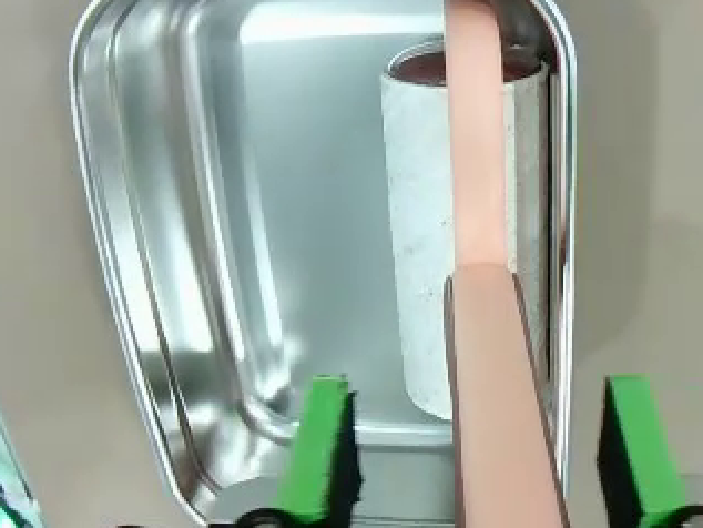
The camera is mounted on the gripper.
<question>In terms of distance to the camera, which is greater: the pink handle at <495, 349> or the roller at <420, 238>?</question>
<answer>roller</answer>
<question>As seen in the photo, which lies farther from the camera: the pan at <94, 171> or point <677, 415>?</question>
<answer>point <677, 415></answer>
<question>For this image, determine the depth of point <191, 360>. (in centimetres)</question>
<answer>26.8</answer>
